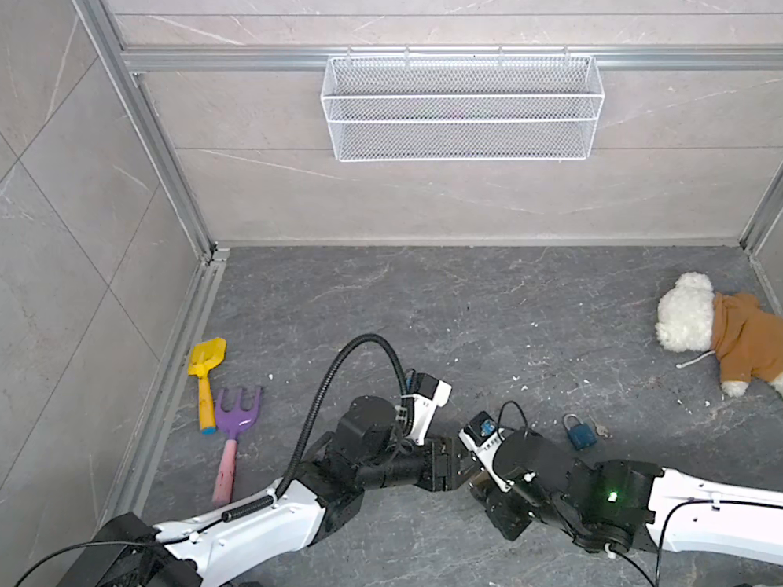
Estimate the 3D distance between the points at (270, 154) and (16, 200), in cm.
44.4
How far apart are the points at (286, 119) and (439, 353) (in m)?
0.51
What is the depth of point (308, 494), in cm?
61.1
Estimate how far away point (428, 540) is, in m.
0.84
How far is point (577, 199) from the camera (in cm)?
118.5
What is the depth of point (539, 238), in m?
1.27
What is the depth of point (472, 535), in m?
0.85
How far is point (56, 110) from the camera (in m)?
0.81
